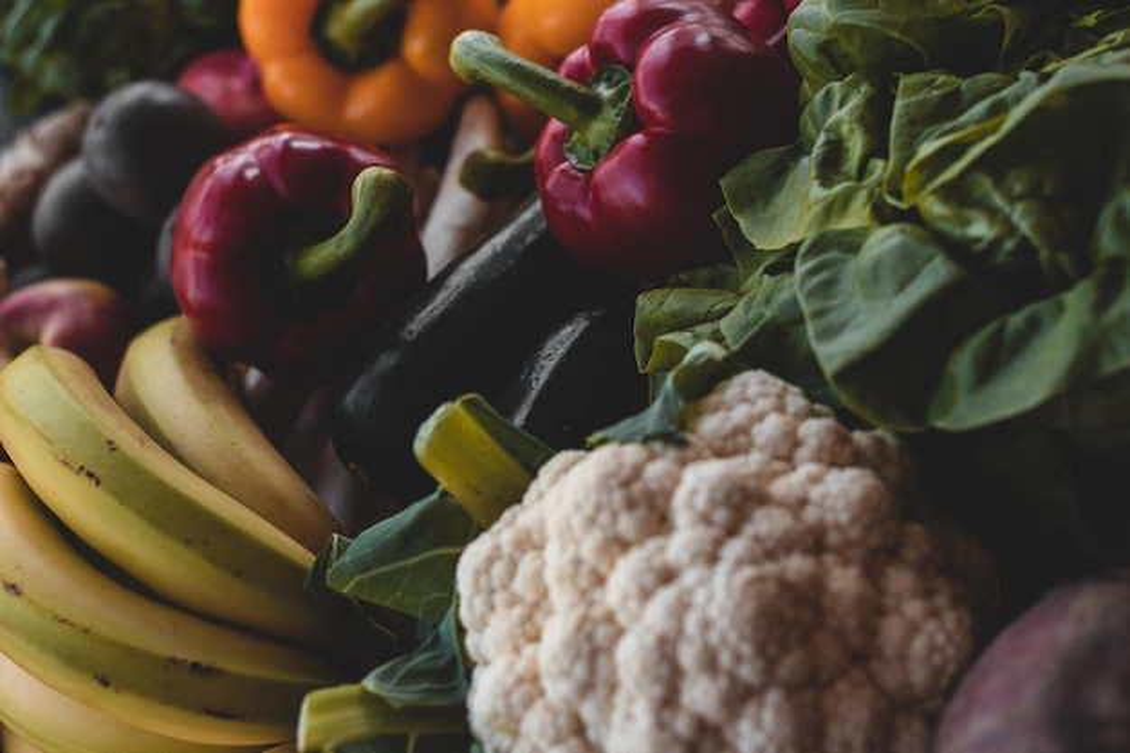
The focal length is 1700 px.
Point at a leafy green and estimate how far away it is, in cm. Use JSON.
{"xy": [407, 558], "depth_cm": 50.9}
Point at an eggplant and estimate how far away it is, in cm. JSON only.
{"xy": [457, 345], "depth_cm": 59.7}
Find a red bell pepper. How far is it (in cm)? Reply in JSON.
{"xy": [295, 250], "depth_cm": 61.9}
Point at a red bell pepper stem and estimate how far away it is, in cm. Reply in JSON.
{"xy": [551, 92], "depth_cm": 57.9}
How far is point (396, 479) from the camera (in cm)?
59.6
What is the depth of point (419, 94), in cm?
74.1
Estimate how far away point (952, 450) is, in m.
0.473
